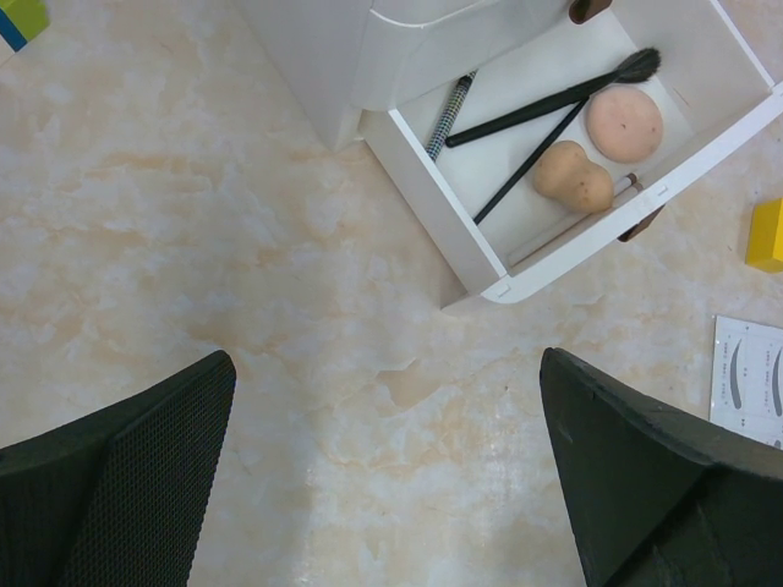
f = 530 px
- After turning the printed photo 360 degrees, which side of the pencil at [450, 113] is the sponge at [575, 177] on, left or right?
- right
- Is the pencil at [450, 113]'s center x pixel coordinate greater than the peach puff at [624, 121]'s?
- no
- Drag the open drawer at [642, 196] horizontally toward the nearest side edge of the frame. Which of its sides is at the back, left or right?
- left
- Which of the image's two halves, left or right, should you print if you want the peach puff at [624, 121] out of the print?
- left
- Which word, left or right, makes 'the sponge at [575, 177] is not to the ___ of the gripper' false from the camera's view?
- right
